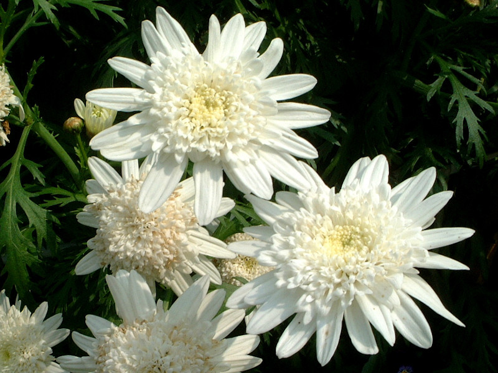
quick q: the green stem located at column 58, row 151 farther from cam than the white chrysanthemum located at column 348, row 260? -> yes
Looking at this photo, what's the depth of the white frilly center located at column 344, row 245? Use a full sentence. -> Along the camera's viewing axis, the white frilly center located at column 344, row 245 is 8.0 inches out.
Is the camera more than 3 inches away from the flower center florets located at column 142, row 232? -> yes
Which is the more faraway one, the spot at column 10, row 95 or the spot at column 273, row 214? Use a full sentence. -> Checking the spot at column 10, row 95 against the spot at column 273, row 214, the farther from the camera turns out to be the spot at column 10, row 95.
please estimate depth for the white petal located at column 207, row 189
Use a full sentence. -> The distance between the lens and the white petal located at column 207, row 189 is 7.8 inches.
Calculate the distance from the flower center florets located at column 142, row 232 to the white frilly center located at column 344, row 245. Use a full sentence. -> The Euclidean distance from the flower center florets located at column 142, row 232 to the white frilly center located at column 344, row 245 measures 2.3 inches.
